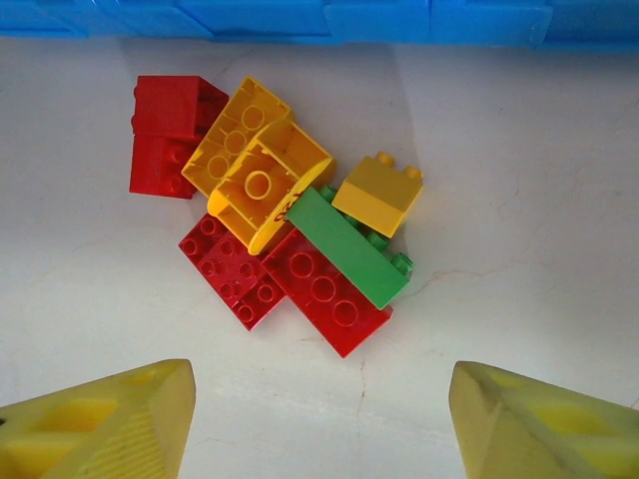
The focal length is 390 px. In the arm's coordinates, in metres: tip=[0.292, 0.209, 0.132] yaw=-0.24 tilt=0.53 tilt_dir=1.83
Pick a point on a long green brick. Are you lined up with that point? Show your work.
Long green brick: pixel (377, 274)
Spot straight below the gripper: (376, 309)
Gap right in the picture ≈ 0.002 m
Gap up in the picture ≈ 0.017 m
Picture right, in the arm's axes = (cos(yaw), sin(yaw)) = (cos(-0.24), sin(-0.24)) = (0.971, -0.238)
Picture up, in the arm's axes = (-sin(yaw), cos(yaw)) = (0.238, 0.971)
Move = gap right × picture right + gap up × picture up = 0.002 × (0.971, -0.238) + 0.017 × (0.238, 0.971) = (0.006, 0.016) m
New position = tip + move = (0.292, 0.209) + (0.006, 0.016) = (0.298, 0.225) m
Distance to move = √(0.006² + 0.016²) = 0.017 m
Lined up (within 0.02 m)? 0.017 < 0.02, so yes
